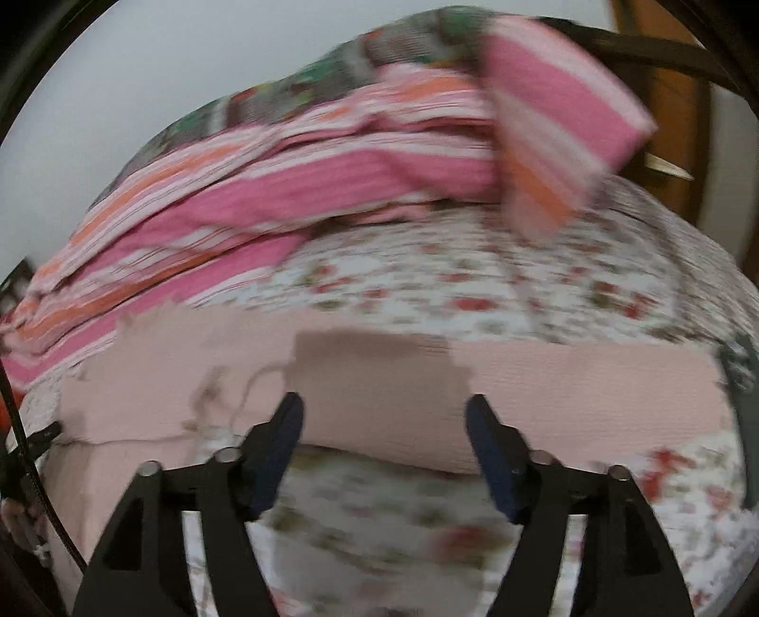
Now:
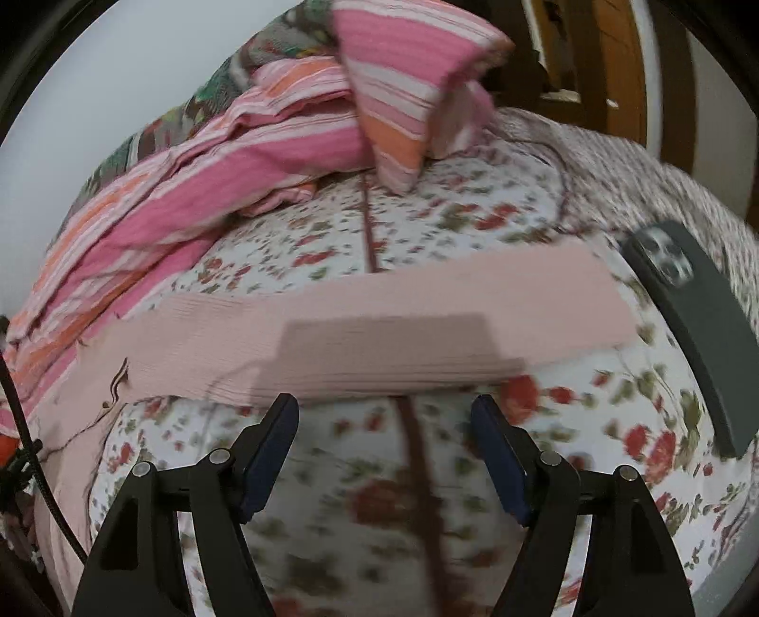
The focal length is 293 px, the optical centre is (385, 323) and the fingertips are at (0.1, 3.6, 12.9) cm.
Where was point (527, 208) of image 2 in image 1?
[658, 302]
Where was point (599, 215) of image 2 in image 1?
[705, 322]
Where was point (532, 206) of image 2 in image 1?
[661, 301]
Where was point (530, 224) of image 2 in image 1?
[663, 321]
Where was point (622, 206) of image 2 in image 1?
[717, 315]
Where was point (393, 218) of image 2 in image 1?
[538, 275]
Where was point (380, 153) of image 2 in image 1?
[529, 201]
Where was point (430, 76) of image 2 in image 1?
[604, 150]
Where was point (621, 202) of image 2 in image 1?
[716, 311]
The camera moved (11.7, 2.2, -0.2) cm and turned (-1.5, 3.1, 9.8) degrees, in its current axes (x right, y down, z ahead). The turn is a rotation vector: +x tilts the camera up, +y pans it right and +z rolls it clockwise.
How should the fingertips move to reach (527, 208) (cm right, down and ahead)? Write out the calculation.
In image 1: (658, 302)
Lens distortion: too large to triangulate
Depth by eye: about 18.4 cm
Right of the camera: about 10.4 cm
Down from the camera: about -8.4 cm
Offset = (right, down, depth) - fingertips = (10.4, -8.4, 18.4) - (0.1, 3.6, 12.9) = (10.3, -12.0, 5.5) cm
Between the fingers? no
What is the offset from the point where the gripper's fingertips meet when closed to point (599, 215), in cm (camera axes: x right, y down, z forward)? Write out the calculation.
In image 1: (705, 322)
Lens distortion: too large to triangulate
Depth by eye: about 14.7 cm
Right of the camera: about 14.3 cm
Down from the camera: about -7.2 cm
Offset = (right, down, depth) - fingertips = (14.3, -7.2, 14.7) - (0.1, 3.6, 12.9) = (14.2, -10.8, 1.8) cm
Between the fingers? no
